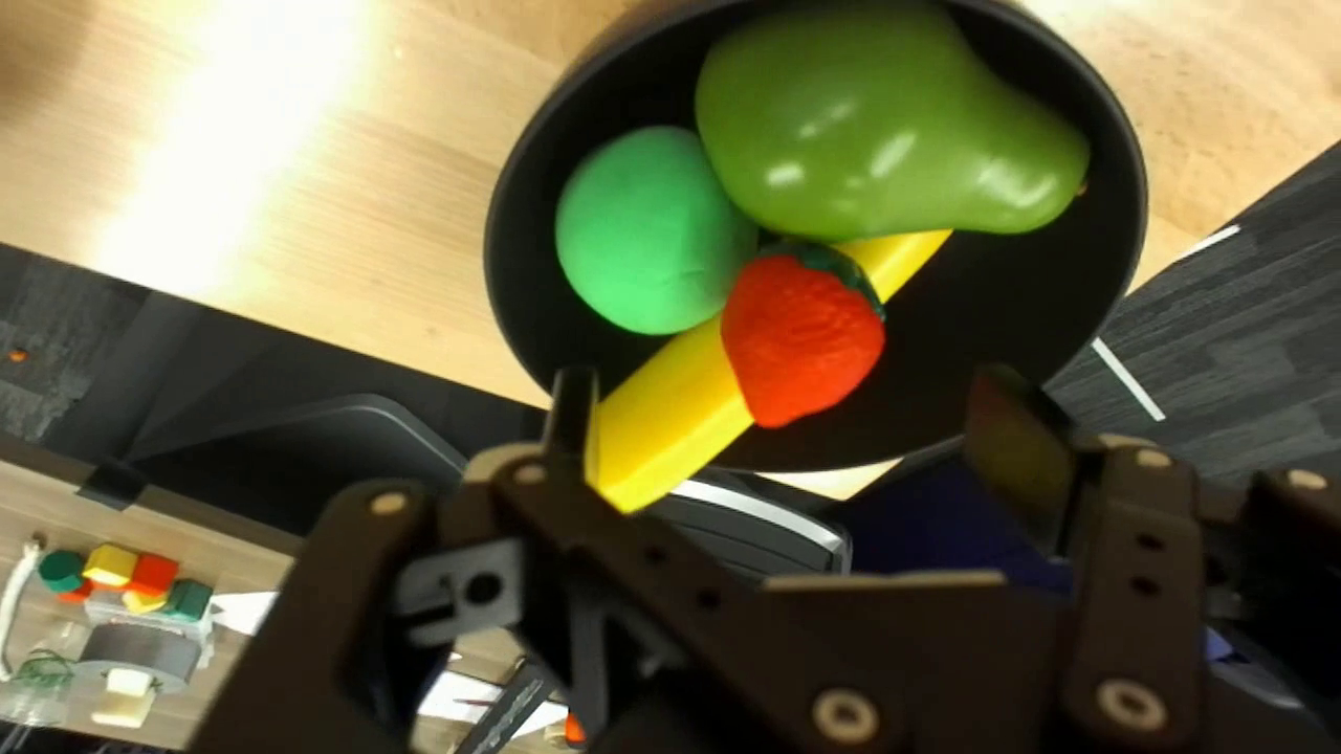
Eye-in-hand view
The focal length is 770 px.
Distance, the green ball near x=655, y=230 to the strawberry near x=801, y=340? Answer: around 0.051 metres
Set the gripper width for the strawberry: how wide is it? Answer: around 0.039 metres
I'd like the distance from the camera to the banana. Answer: around 0.233 metres
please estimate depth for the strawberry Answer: around 0.189 metres
